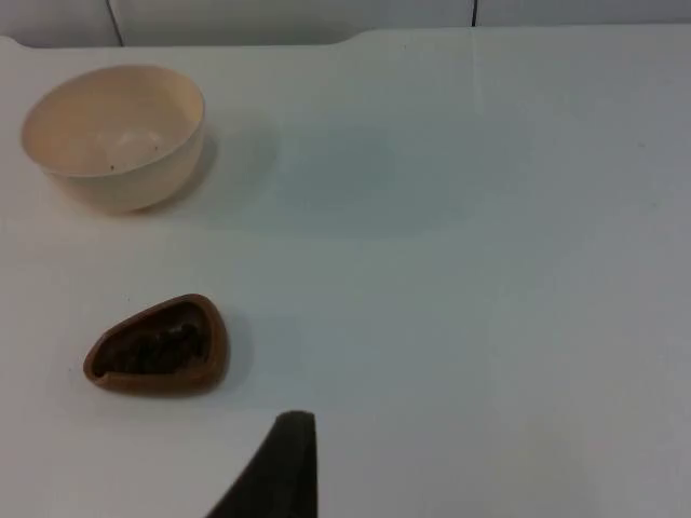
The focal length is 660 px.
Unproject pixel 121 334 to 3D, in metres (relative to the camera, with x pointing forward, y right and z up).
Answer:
(0.457, -0.154, -0.039)

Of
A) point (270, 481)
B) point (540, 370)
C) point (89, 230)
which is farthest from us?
point (89, 230)

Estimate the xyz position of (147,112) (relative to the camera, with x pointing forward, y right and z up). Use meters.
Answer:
(0.594, -0.176, 0.148)

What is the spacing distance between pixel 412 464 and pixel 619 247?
23.9 centimetres

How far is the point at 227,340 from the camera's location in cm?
45.8

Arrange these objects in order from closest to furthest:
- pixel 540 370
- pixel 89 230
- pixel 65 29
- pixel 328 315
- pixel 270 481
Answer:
pixel 270 481 → pixel 540 370 → pixel 328 315 → pixel 89 230 → pixel 65 29

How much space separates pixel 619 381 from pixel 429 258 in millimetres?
160

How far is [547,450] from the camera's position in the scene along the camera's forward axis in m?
0.41

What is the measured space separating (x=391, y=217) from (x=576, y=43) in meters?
0.31

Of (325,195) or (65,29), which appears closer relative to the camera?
(325,195)

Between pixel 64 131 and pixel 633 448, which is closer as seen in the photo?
pixel 633 448

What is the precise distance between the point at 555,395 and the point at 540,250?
0.13m

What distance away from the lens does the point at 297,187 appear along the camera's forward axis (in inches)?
22.46

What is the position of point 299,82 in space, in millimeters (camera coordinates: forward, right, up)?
(670, -45, 199)

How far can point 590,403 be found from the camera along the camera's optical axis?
42.4 centimetres

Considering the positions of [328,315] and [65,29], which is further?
[65,29]

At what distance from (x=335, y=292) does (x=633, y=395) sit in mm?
213

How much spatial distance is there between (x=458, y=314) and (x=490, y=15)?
39.3 centimetres

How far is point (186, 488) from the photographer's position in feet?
1.32

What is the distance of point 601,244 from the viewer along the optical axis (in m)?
0.51

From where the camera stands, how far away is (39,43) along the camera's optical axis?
2.510 feet

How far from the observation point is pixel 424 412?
0.42m

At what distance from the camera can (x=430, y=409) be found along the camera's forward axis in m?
0.43
